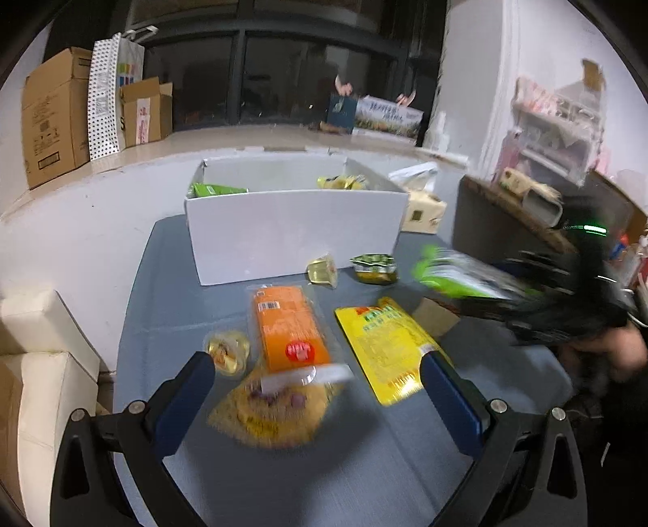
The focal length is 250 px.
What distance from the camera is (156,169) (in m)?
0.369

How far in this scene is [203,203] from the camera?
232mm

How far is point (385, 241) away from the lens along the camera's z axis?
1.165 feet

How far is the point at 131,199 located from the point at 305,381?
0.482 meters

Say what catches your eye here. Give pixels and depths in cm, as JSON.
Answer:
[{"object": "orange pack", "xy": [290, 328], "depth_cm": 23.6}, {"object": "worktop", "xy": [284, 478], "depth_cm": 14.7}, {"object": "white box", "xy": [292, 231], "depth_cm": 29.2}, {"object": "jelly cup", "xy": [227, 351], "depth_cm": 20.8}, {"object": "small green packet", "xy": [375, 268], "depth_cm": 32.2}, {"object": "yellow pouch", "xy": [389, 349], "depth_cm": 23.5}]

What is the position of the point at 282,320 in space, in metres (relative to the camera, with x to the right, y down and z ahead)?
(-0.037, 0.039, 0.247)

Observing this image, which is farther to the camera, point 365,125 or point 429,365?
point 365,125

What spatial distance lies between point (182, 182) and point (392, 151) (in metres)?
0.526

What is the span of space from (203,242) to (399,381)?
25.5 cm

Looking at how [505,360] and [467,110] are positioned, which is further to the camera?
[467,110]

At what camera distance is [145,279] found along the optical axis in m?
0.293

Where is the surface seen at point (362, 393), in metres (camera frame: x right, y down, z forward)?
(0.041, 0.106, 0.217)

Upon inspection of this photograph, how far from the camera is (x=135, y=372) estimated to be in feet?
0.620

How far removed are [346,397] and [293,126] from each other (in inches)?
35.46

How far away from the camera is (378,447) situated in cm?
17.4

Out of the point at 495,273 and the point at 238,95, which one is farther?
the point at 238,95

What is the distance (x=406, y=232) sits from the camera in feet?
1.586

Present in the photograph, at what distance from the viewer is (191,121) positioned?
731 millimetres
